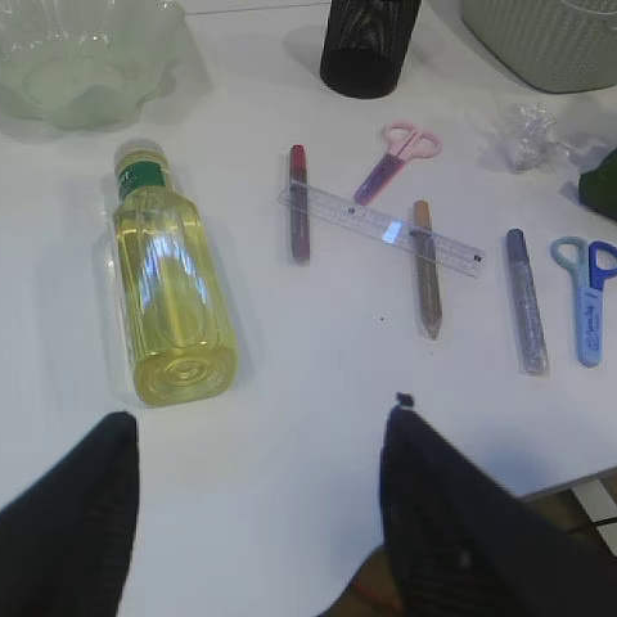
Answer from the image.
The approach depth from the fingertips to the bottle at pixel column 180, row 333 is about 22.6cm.
The bottle is positioned to the gripper's left.
